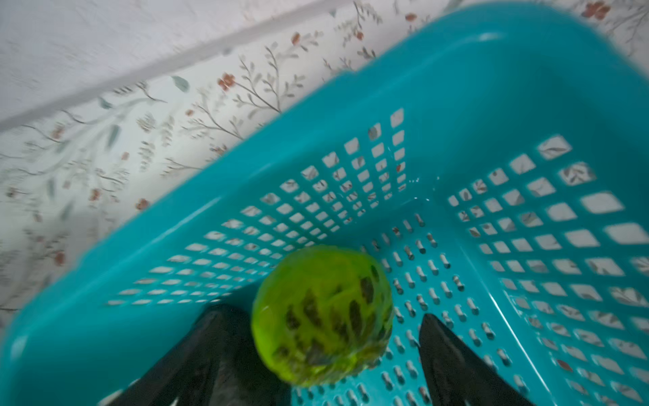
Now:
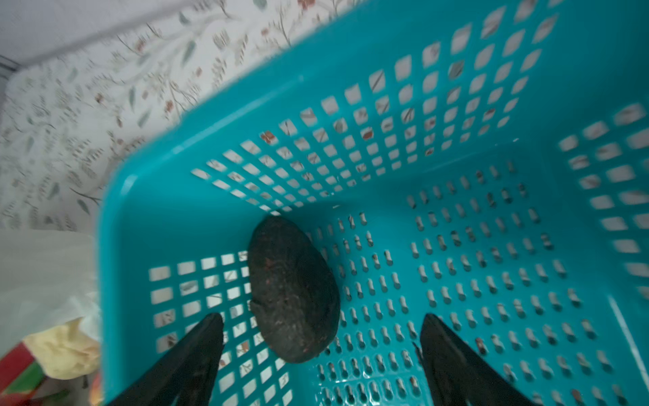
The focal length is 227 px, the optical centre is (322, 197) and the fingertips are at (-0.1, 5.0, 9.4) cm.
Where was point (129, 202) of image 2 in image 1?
[25, 360]
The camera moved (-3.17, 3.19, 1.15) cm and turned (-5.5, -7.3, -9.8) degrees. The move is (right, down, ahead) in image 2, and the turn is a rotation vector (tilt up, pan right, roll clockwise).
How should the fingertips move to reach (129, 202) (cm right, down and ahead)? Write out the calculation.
In image 1: (25, 360)
Lens distortion: small, but non-square pixels can throw off triangulation
Depth by eye: about 11.4 cm
Right of the camera = (x - centre x) * depth / focal length = (129 - 322) * 11.4 / 227 = -9.7 cm
Down from the camera = (y - centre y) * depth / focal length = (202 - 197) * 11.4 / 227 = 0.3 cm
From the fingertips = (right, down, depth) - fingertips = (-9.7, 0.3, 11.4) - (-0.1, 5.0, 9.4) = (-9.6, -4.7, 2.0) cm
Would the fingertips close on that exact spot? no
